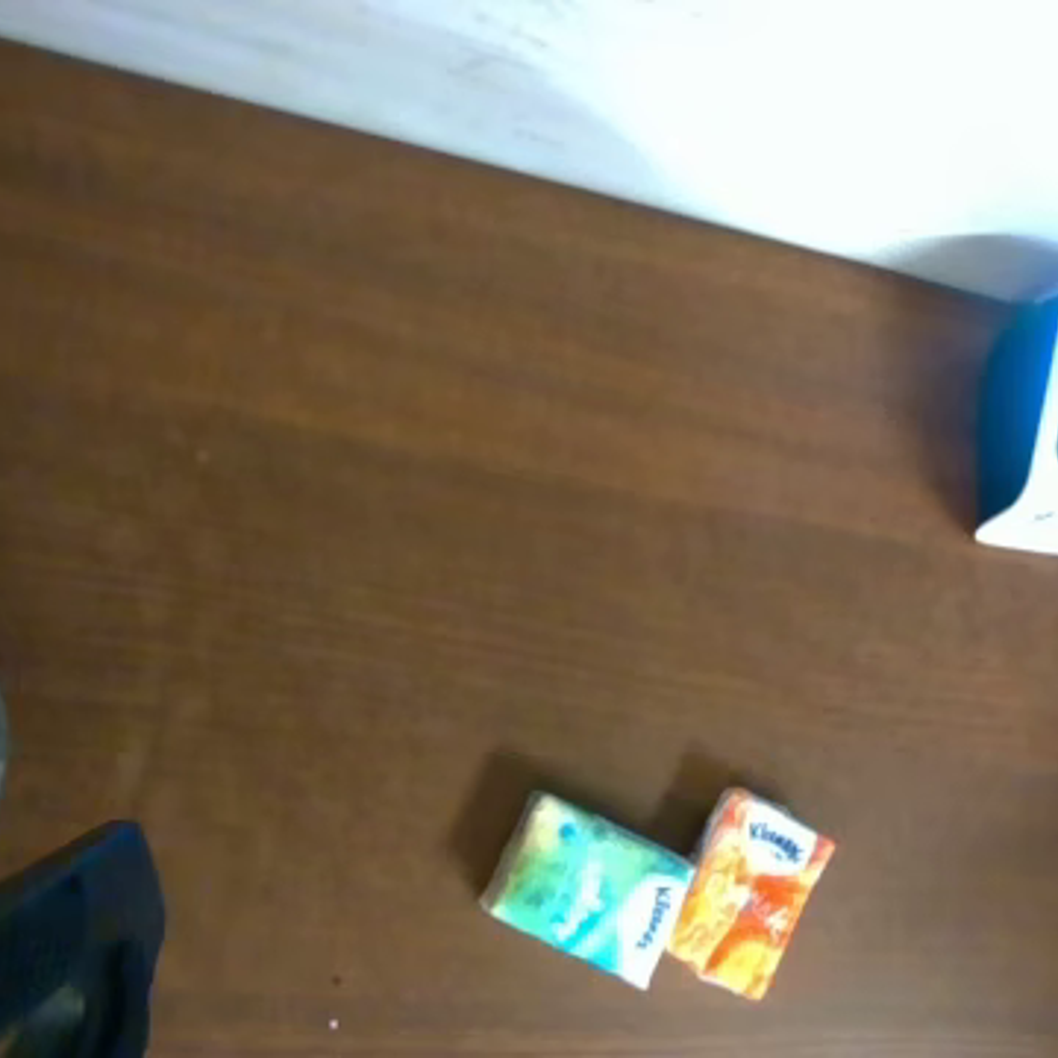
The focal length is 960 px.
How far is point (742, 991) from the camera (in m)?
0.401
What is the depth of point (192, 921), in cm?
37.7
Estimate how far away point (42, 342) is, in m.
0.403
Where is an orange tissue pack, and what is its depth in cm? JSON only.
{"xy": [762, 850], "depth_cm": 41.6}
